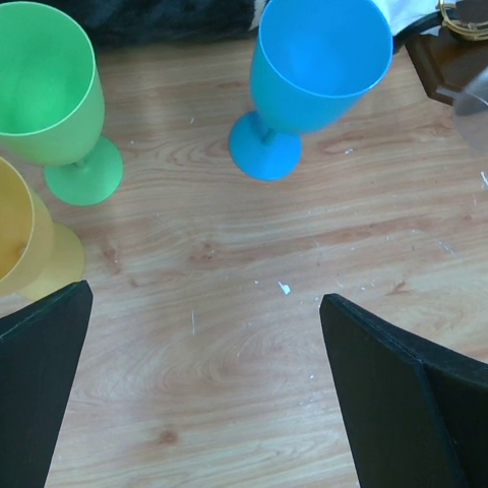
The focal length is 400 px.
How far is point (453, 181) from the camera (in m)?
0.42
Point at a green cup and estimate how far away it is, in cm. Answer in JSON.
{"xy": [20, 75], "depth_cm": 27.9}
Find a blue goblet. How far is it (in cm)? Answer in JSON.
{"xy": [323, 53], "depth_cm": 29.8}
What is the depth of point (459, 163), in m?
0.42
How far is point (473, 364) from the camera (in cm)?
8.3
